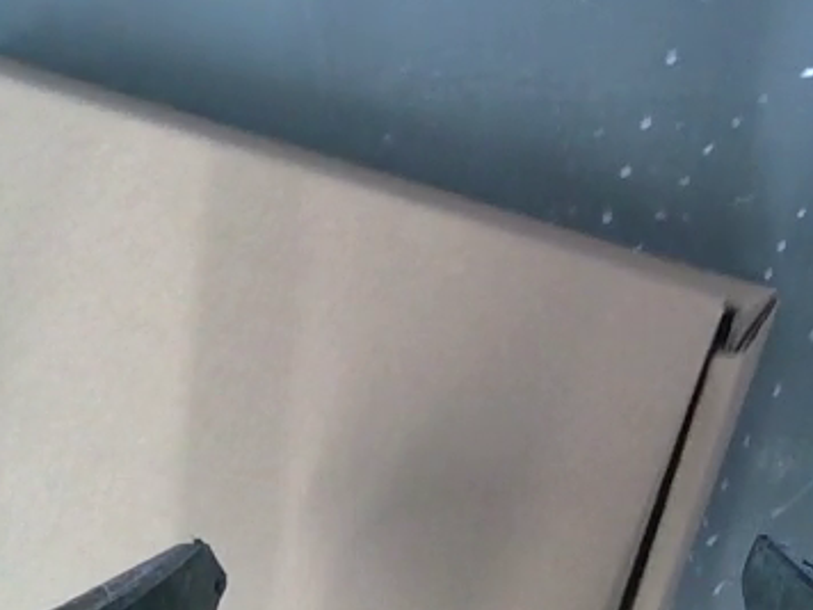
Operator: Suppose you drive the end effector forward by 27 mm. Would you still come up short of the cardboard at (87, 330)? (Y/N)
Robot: Y
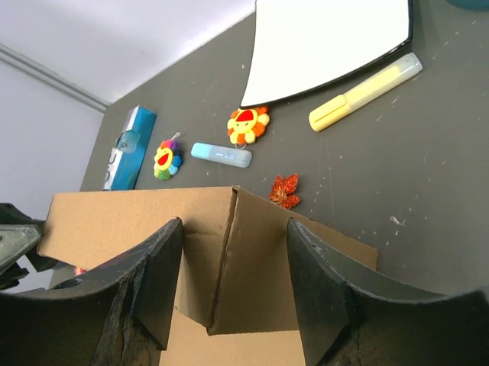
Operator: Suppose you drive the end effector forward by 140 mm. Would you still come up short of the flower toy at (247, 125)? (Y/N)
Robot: Y
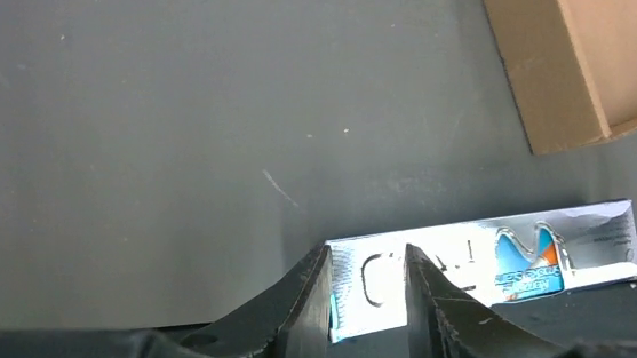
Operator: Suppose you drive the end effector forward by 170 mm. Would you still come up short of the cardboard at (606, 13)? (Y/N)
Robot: Y
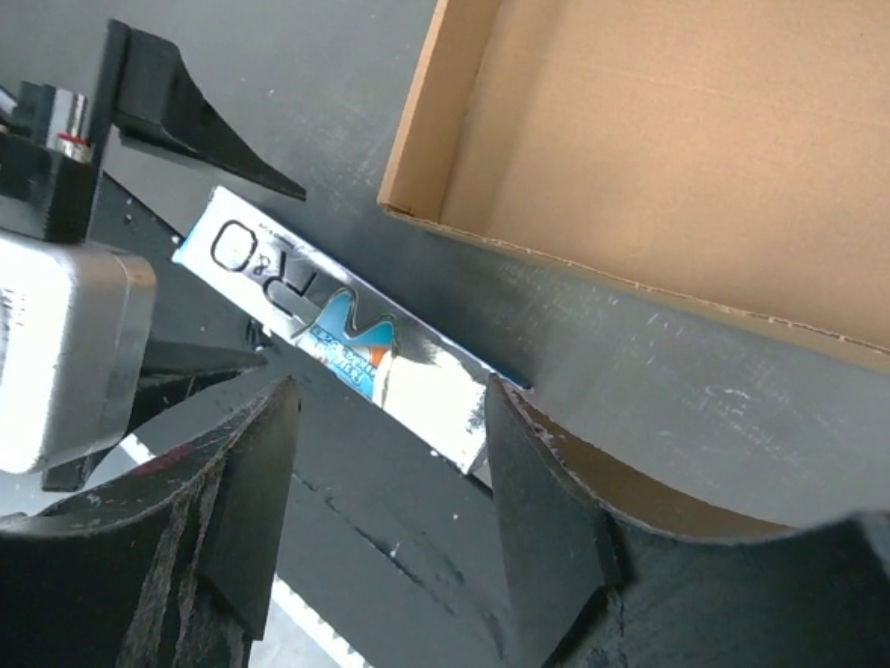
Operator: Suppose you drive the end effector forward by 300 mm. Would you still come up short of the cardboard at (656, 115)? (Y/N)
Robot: N
